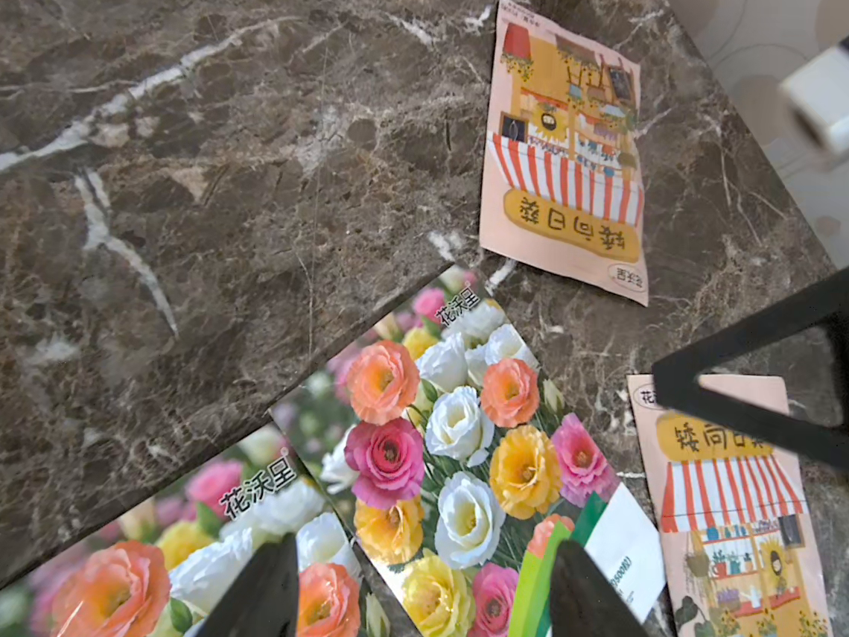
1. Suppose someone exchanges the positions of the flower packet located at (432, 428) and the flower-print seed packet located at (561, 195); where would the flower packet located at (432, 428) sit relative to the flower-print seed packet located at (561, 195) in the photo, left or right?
Right
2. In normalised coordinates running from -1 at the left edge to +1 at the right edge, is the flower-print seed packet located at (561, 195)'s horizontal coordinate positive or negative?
Positive
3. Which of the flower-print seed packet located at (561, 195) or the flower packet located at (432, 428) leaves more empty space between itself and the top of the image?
The flower packet
